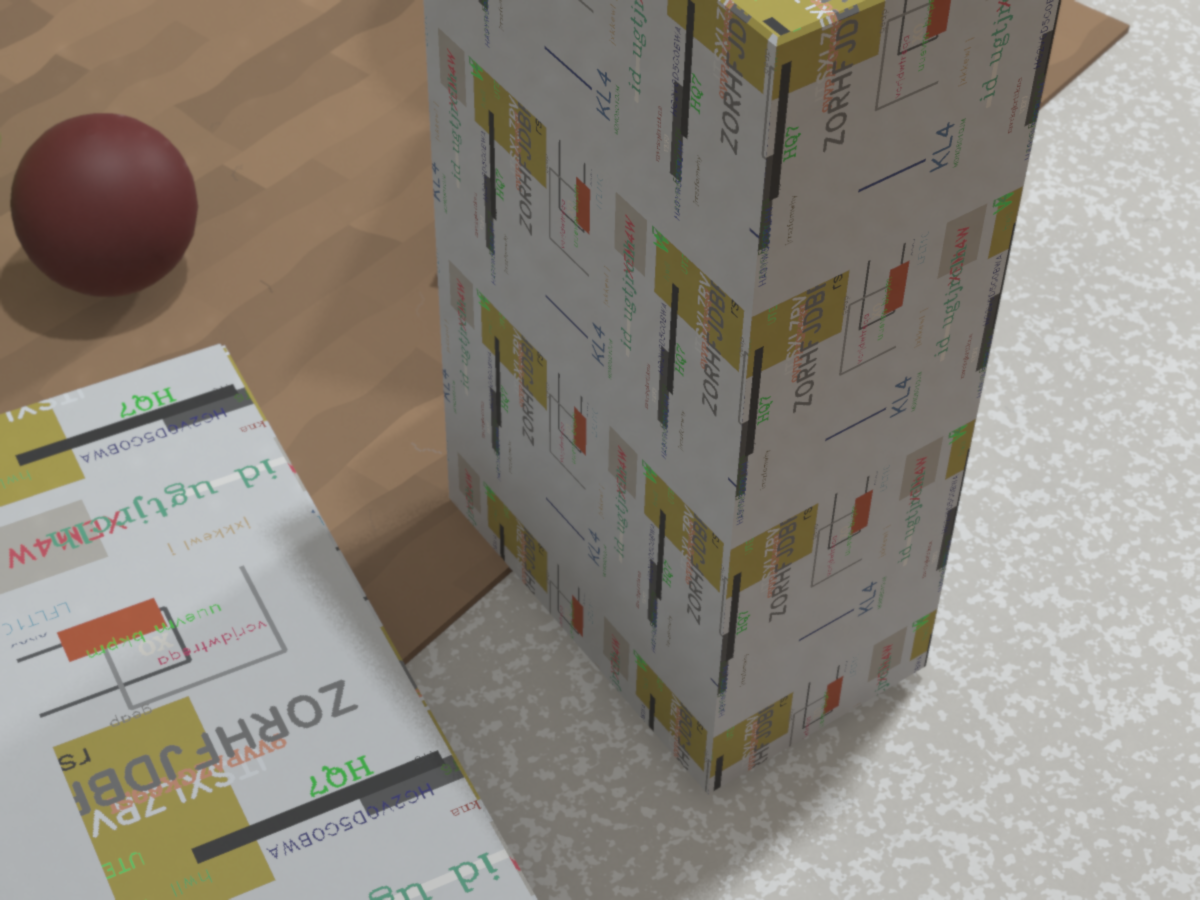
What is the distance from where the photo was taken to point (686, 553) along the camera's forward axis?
0.394 metres

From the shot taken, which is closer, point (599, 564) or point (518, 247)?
point (518, 247)

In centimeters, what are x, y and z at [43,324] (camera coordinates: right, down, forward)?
(-13.5, -3.0, 52.4)

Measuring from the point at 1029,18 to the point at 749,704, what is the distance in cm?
14.9

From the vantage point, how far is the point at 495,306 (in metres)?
0.420

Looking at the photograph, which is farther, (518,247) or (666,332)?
(518,247)

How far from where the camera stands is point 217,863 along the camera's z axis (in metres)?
0.400

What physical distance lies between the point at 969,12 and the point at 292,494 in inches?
7.90

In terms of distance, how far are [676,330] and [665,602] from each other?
0.070 m

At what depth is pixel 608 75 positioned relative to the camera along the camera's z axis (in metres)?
0.344

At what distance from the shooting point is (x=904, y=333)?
368 mm

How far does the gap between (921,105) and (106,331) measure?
258 mm

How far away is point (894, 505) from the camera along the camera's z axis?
1.323ft

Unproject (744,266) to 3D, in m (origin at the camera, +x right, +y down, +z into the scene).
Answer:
(0.022, -0.028, 0.333)

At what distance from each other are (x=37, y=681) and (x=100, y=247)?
120 millimetres

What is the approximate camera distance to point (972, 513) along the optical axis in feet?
1.608

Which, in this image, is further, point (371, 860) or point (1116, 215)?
point (1116, 215)

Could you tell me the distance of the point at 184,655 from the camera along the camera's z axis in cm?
43.3

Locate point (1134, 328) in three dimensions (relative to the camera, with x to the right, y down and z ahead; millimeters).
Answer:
(132, -30, 534)

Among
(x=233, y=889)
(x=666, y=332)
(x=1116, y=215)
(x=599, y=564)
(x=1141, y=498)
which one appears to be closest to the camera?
(x=666, y=332)

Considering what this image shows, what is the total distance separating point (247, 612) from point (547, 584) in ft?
0.208

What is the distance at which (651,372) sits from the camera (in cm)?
37.5

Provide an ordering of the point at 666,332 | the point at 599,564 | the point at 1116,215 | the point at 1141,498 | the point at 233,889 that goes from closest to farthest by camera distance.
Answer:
the point at 666,332 → the point at 233,889 → the point at 599,564 → the point at 1141,498 → the point at 1116,215
